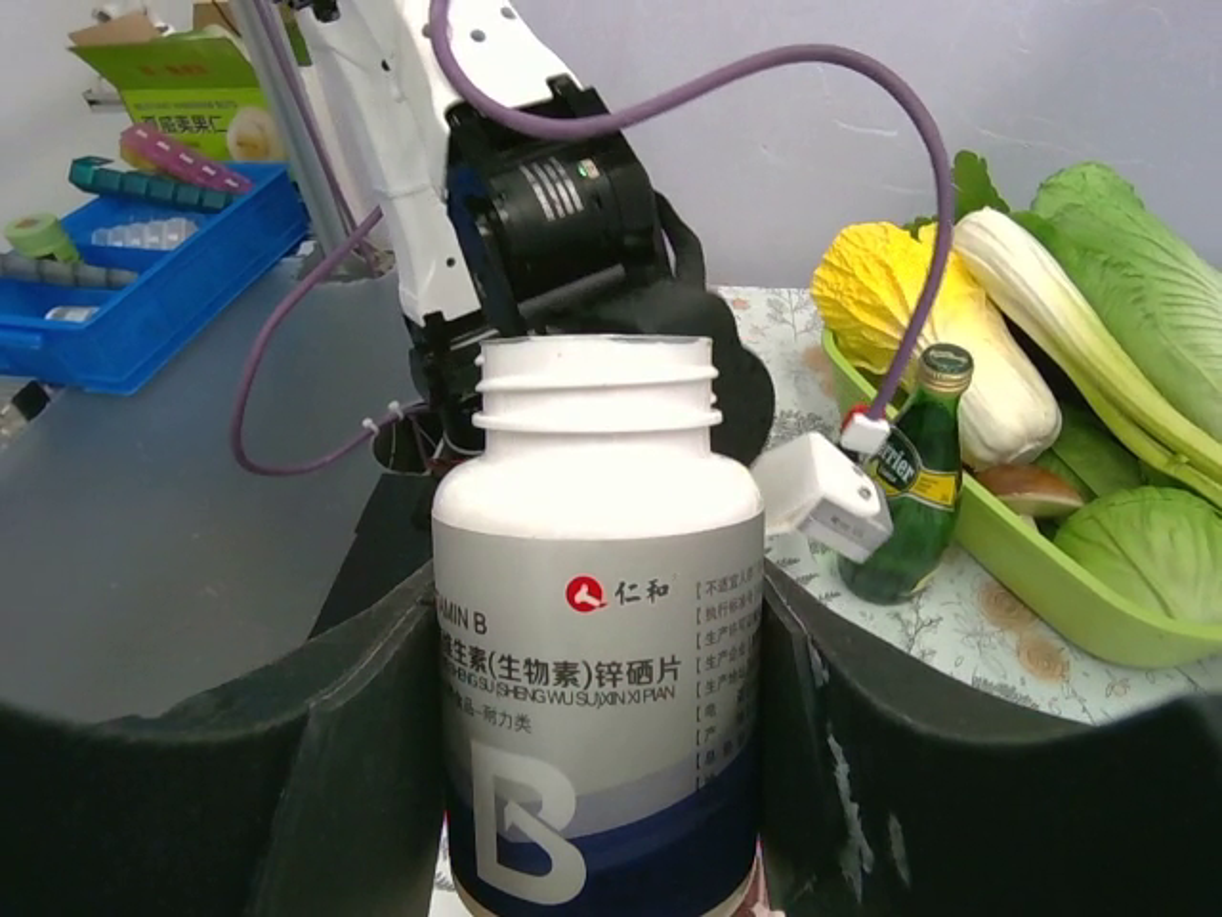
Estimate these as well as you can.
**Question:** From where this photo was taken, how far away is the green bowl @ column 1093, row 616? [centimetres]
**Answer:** 42.4 cm.

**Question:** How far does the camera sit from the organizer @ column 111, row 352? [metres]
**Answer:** 0.680 m.

